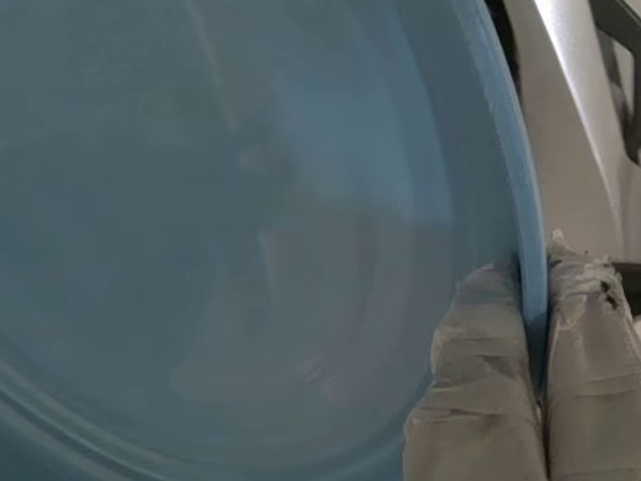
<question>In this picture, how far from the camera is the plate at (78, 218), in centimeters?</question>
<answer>20.8</answer>
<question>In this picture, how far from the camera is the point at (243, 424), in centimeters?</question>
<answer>20.1</answer>
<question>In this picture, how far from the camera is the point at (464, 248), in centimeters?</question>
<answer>14.5</answer>
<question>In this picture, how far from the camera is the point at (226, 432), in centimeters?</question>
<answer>20.4</answer>
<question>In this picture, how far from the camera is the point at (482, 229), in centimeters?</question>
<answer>14.0</answer>
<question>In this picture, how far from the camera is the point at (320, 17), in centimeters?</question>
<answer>14.5</answer>
